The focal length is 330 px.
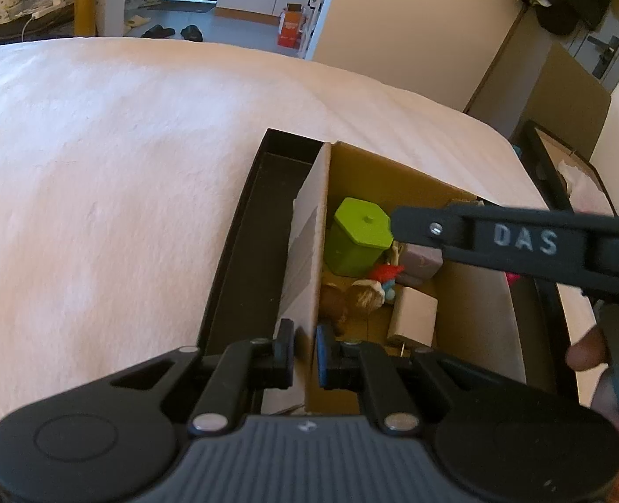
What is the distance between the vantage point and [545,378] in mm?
300

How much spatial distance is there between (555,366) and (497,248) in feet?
1.209

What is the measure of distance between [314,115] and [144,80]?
294mm

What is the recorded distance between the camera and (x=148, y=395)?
64 millimetres

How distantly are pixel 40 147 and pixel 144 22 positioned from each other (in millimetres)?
2254

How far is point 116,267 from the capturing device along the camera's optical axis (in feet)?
0.801

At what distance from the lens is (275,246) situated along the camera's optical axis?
0.300 m

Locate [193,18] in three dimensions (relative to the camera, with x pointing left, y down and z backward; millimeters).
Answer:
(914, -1847, -1991)

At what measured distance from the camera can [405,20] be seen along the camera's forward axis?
125.0 cm

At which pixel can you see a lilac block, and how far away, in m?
(422, 262), 0.277 m

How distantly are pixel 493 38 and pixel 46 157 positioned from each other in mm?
1896

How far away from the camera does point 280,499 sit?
0.133ft

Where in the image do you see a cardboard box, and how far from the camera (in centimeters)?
(380, 176), 26.9 centimeters

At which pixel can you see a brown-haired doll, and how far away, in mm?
[354,301], 257 mm

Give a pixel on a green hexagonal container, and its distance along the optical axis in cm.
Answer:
(360, 235), 25.7 cm

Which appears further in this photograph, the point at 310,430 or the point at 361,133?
the point at 361,133

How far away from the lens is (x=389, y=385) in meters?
0.075

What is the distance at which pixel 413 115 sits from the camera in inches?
23.70

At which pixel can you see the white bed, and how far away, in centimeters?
[112, 176], 30.2 centimeters

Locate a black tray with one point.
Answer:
(240, 264)

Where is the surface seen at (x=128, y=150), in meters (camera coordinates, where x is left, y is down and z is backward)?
(0.214, -0.119, -0.332)

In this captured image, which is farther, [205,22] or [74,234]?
[205,22]

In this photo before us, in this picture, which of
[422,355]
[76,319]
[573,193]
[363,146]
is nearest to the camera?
[422,355]
